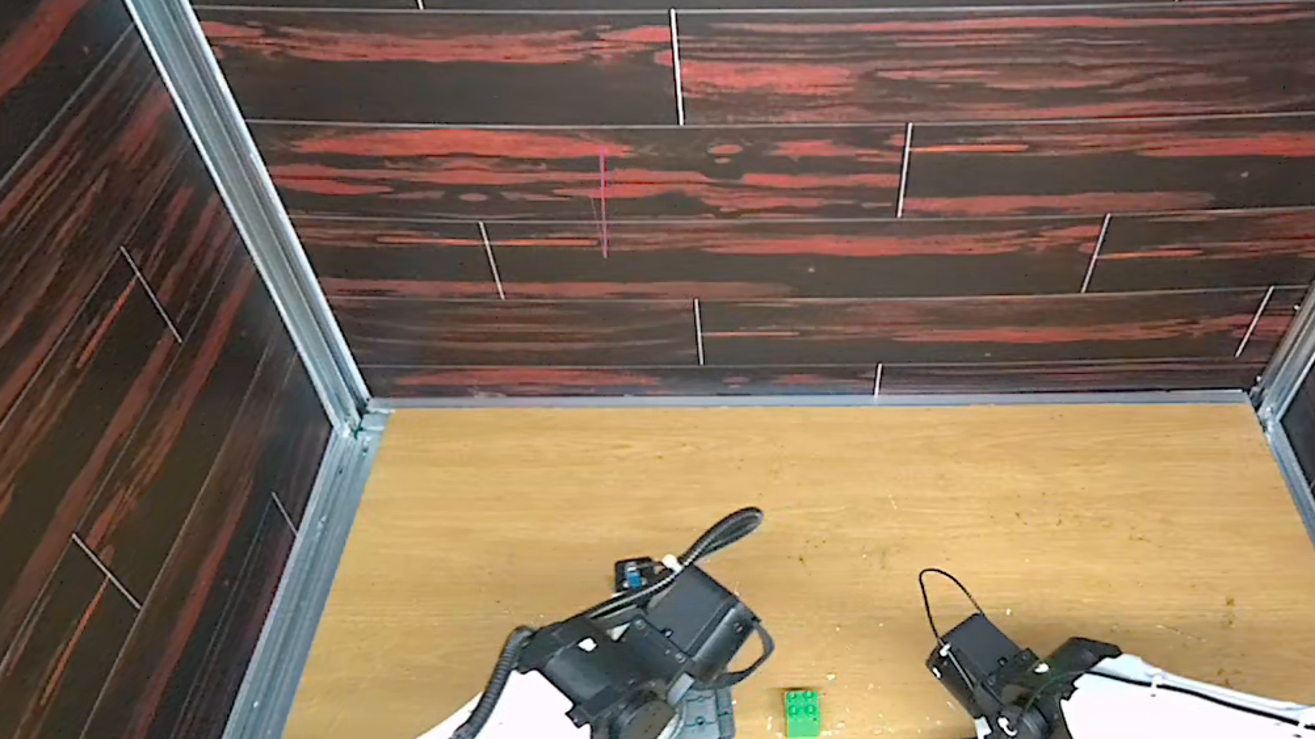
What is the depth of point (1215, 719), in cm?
54.7
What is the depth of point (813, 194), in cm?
100.3
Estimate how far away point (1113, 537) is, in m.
1.09
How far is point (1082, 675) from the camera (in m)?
0.65
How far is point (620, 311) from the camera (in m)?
1.13
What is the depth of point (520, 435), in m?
1.20
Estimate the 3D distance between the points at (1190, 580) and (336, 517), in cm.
98.4
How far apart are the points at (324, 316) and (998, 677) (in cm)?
89.4
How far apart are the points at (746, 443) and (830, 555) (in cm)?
19.2
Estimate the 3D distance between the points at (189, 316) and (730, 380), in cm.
59.9
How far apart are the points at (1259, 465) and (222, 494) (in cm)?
116.2
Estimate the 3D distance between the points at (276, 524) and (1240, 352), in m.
1.18
